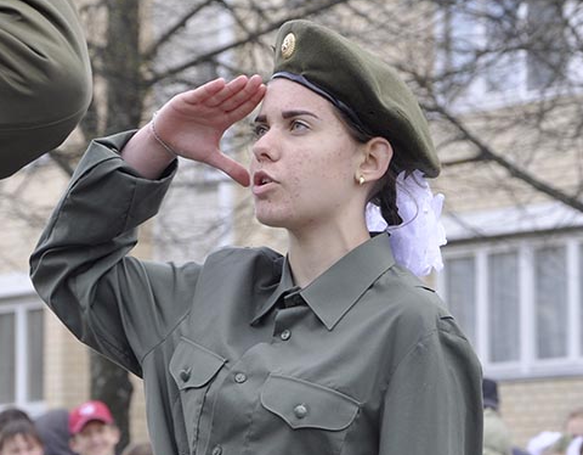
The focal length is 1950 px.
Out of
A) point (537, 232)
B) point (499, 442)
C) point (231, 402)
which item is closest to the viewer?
point (231, 402)

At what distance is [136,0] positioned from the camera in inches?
508

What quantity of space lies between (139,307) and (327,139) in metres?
0.53

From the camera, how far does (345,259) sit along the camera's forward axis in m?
3.96

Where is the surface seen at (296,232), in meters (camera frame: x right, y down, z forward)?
(0.01, 0.01, 4.02)

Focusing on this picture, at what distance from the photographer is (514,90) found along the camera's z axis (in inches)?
571

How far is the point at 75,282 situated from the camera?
4.06m

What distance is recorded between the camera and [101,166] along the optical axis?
4.06m

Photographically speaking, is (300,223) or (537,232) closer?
(300,223)

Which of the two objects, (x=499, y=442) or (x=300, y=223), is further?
(x=499, y=442)

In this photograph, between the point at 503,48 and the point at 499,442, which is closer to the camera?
the point at 499,442

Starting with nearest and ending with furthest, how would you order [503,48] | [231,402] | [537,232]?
[231,402]
[503,48]
[537,232]

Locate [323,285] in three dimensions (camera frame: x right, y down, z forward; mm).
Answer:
(64, 115, 3915)

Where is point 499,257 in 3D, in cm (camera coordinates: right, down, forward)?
(215, 30, 2028)

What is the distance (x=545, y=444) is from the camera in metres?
12.0

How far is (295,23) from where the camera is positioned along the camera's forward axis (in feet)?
13.5

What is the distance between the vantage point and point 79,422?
1139cm

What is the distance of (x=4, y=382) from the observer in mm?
24850

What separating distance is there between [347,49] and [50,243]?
2.44 ft

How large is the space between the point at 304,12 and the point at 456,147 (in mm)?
4871

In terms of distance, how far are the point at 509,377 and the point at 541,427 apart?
0.69 m

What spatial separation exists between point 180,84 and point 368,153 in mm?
9017

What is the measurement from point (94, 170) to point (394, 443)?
90 cm
